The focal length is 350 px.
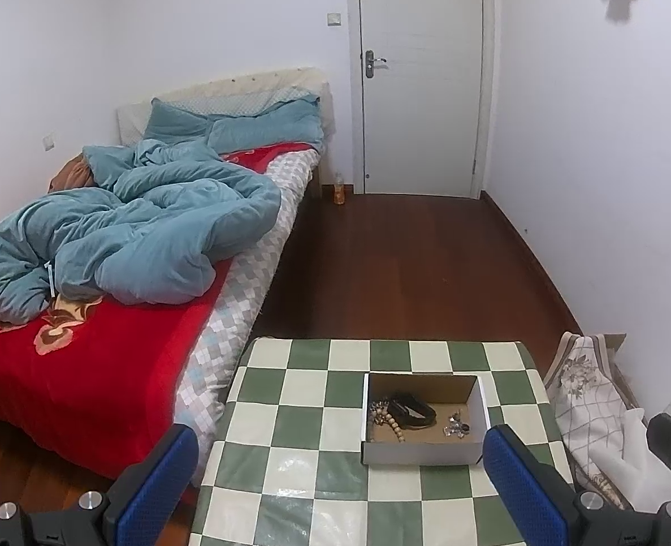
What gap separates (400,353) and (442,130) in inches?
80.21

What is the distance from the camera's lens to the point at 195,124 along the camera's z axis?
2.112 metres

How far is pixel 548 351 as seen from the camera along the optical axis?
1.197m

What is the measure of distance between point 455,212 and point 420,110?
747 mm

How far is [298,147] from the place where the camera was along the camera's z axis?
182.8cm

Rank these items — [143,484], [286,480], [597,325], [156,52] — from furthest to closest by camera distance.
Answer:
[156,52] → [597,325] → [286,480] → [143,484]

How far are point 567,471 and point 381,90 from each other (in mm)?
2272

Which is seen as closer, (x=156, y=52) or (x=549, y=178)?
(x=549, y=178)

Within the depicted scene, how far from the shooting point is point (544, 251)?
1.522m

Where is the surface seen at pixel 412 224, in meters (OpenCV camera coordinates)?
(0.473, -0.306, 2.092)

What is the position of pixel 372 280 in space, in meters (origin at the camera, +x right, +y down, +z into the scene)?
(0.175, 0.033, 1.623)

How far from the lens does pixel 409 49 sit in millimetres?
1887

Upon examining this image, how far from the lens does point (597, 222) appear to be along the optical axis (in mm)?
1055

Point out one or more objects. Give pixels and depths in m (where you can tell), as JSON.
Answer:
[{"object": "black band", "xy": [412, 409]}, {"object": "cardboard box", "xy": [423, 437]}, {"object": "checkered table", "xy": [312, 535], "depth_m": 0.359}, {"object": "beaded bracelet", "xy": [384, 417]}, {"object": "bed", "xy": [53, 359], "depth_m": 0.560}]

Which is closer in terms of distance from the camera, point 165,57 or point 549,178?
point 549,178

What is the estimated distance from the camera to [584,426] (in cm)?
66.7

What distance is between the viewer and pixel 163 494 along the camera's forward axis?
0.235ft

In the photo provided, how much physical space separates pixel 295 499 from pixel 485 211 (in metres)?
2.305
